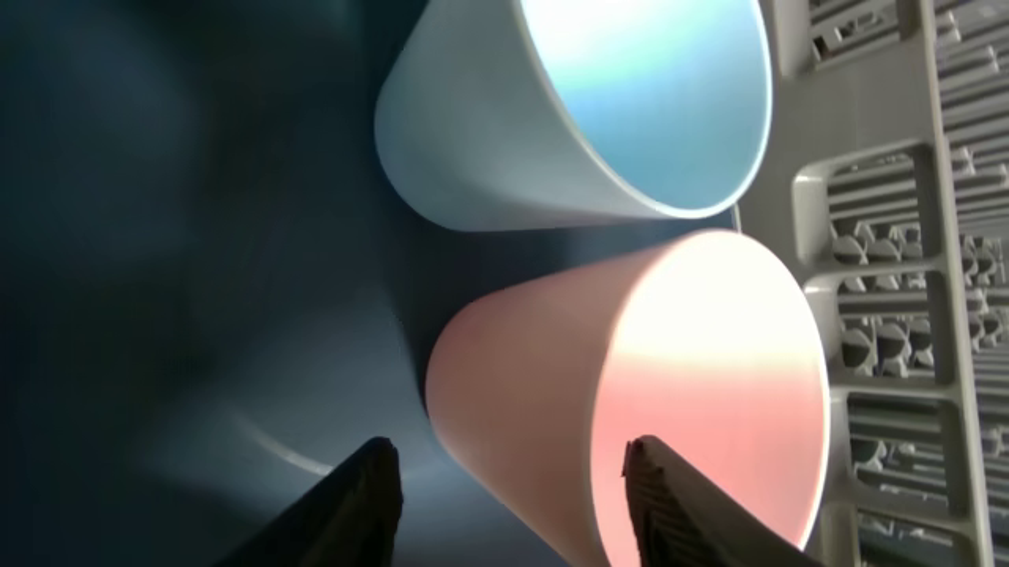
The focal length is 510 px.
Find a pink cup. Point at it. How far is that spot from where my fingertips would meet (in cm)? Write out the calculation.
Where the fingertips would meet: pixel (503, 465), depth ≈ 9.5 cm
Pink cup: pixel (653, 344), depth ≈ 13.9 cm
Ahead = object depth - fingertip depth = 13.9 - 9.5 = 4.4 cm
Right of the fingertips ≈ 4.0 cm
Down from the fingertips ≈ -1.7 cm
Distance = √(ahead² + right² + down²) = √(4.4² + 4.0² + (-1.7)²) = 6.2 cm
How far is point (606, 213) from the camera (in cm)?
10.6
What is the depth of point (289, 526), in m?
0.063
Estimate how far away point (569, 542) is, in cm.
8.9
